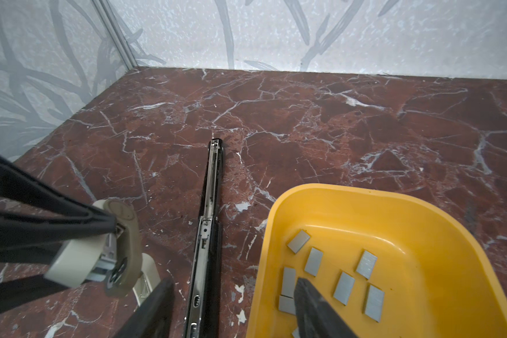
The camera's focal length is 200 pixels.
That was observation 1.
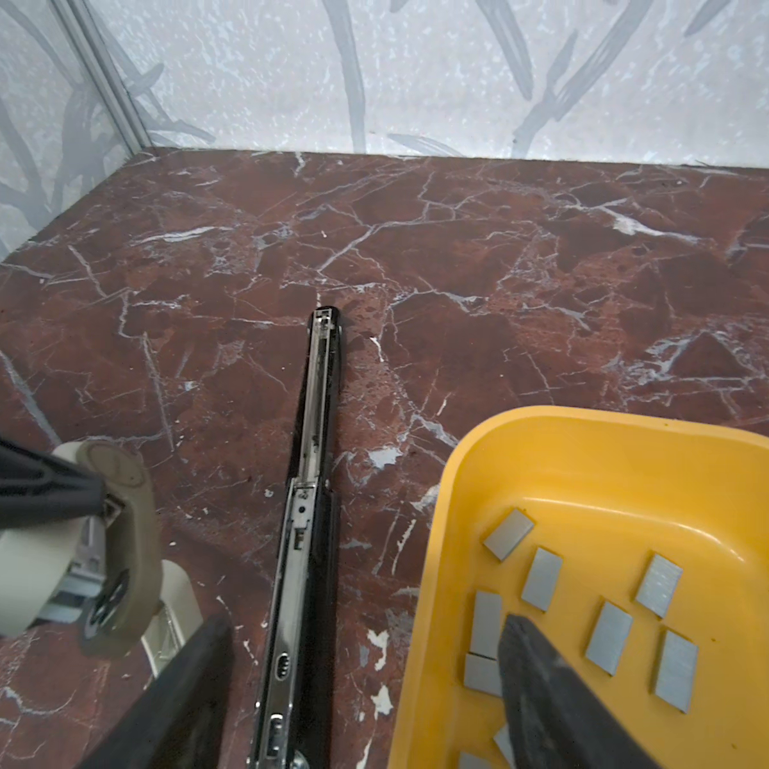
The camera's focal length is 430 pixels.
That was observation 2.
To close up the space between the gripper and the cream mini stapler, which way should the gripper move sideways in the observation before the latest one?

left

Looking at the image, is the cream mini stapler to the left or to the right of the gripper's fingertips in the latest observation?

left

